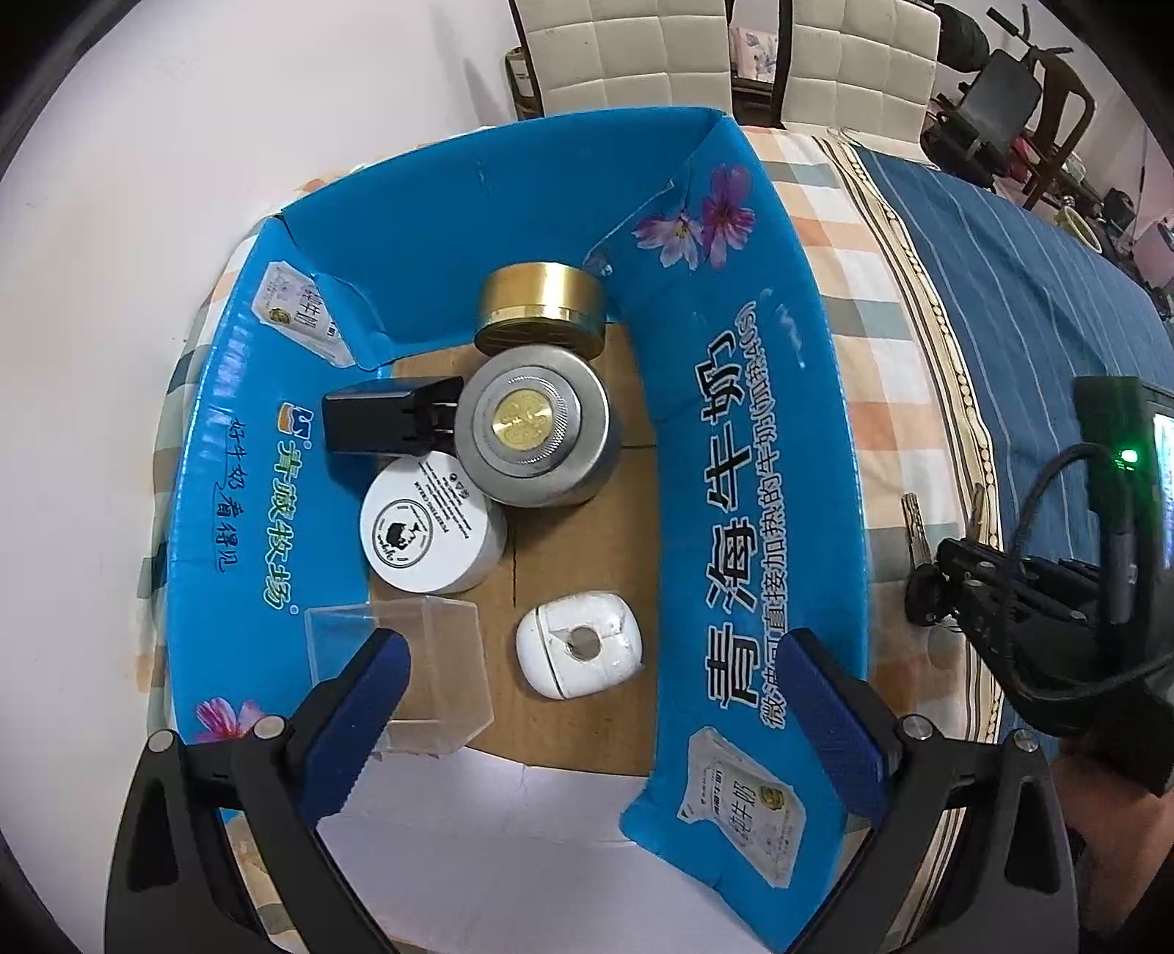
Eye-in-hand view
The silver cylinder sits seven inches from the camera.
